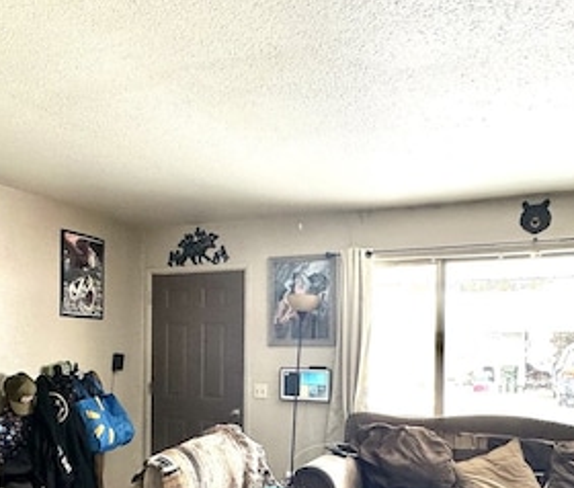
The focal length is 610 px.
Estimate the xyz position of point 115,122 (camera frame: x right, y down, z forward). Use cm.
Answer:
(-79, -55, 284)

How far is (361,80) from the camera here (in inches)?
102

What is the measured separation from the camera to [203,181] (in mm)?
3954

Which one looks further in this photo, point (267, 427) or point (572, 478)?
point (267, 427)

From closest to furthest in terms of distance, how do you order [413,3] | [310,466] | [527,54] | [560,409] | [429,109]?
[413,3] < [527,54] < [429,109] < [310,466] < [560,409]

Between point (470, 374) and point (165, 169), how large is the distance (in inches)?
103

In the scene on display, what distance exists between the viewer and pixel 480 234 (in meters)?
4.74

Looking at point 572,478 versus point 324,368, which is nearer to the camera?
point 572,478

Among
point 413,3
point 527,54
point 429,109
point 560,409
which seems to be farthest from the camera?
point 560,409

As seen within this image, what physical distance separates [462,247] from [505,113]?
1.82 metres

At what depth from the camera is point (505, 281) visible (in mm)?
4717

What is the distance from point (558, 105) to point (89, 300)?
10.6 ft

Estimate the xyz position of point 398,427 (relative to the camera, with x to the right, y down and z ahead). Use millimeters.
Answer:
(732, 1257, 4264)

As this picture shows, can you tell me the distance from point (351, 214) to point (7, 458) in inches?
122

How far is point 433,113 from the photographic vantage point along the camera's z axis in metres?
3.00

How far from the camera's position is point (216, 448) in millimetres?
2509

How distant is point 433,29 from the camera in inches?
87.8

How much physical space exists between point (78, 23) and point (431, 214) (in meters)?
3.37

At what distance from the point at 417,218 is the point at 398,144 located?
1.56 m

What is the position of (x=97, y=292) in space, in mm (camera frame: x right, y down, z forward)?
(-1519, 375, 4741)

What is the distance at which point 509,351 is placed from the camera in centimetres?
462

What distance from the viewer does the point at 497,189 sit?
4.47m

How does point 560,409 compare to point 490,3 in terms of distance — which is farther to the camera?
point 560,409
